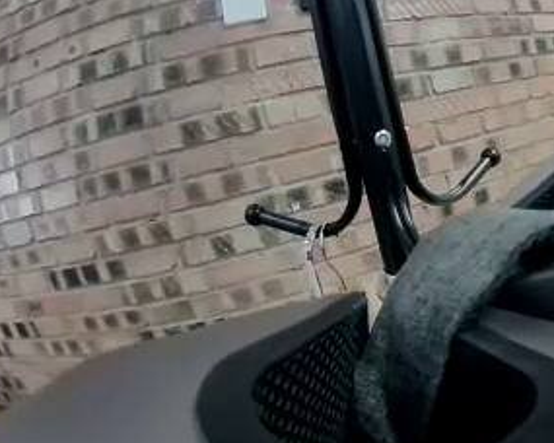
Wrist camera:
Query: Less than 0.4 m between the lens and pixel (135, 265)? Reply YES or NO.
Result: NO.
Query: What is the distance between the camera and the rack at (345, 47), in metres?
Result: 0.179 m.
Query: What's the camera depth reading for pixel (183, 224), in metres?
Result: 0.637 m.
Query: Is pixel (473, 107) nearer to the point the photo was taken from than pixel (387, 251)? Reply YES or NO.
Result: NO.
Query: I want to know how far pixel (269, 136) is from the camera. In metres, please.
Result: 0.577 m.
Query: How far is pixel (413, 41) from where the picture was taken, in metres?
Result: 0.494 m.
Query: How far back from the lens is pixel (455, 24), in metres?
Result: 0.470 m.
